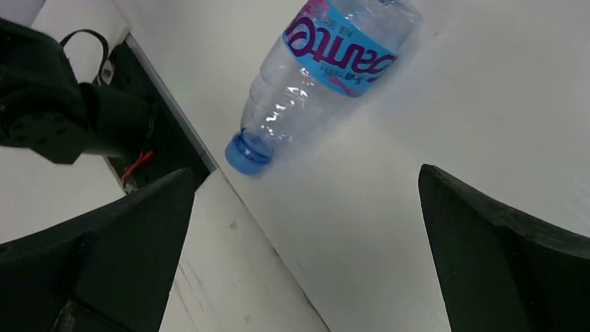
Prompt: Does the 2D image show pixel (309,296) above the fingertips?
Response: No.

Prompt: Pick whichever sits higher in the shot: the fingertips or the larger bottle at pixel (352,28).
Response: The larger bottle at pixel (352,28) is higher in the shot.

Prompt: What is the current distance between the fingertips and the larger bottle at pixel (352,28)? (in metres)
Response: Something like 0.102 m.

